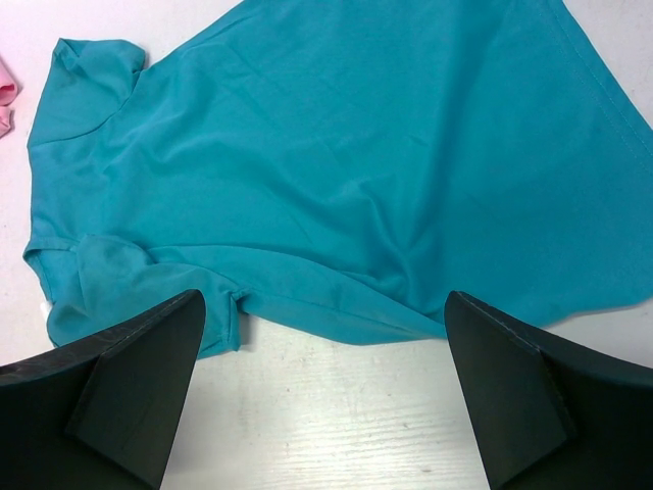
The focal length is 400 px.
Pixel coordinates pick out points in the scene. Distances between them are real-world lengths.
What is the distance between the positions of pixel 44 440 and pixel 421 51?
1.209ft

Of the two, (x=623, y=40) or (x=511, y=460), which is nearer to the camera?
(x=511, y=460)

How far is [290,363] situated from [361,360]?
0.061m

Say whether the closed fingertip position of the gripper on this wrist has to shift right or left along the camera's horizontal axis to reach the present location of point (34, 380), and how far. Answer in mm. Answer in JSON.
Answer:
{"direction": "left", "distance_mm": 47}

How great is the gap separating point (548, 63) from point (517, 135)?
6.3cm

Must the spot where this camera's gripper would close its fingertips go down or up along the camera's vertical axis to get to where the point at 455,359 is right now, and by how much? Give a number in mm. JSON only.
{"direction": "down", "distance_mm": 21}

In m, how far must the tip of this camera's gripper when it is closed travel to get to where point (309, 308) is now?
0.180

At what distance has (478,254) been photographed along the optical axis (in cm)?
30.2

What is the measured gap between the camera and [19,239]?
461 mm

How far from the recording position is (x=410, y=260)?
0.316 meters

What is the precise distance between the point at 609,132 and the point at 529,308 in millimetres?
143

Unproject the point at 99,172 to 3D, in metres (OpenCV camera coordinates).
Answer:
(-0.247, -0.079, 0.437)

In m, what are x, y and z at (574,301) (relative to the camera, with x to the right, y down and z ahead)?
(0.175, 0.040, 0.277)

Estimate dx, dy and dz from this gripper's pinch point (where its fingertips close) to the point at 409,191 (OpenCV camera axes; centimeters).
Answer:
(7.2, -6.1, 17.7)

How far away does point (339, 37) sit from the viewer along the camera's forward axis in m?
0.376

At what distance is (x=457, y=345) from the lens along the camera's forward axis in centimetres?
13.5

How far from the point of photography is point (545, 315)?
0.281 m

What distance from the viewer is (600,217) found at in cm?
28.2

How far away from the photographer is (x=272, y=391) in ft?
1.097

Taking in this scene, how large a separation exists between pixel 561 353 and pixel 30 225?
545 mm

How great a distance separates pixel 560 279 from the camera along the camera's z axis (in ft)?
0.927

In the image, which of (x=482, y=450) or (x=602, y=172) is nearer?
(x=482, y=450)

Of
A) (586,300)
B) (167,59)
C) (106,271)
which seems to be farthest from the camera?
(167,59)

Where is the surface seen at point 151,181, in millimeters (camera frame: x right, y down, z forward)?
(-177, -64, 411)

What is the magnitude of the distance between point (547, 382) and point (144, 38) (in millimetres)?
529

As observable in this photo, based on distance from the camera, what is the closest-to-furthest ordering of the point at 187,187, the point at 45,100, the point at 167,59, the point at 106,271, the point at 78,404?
the point at 78,404
the point at 106,271
the point at 187,187
the point at 167,59
the point at 45,100

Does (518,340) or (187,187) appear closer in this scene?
(518,340)
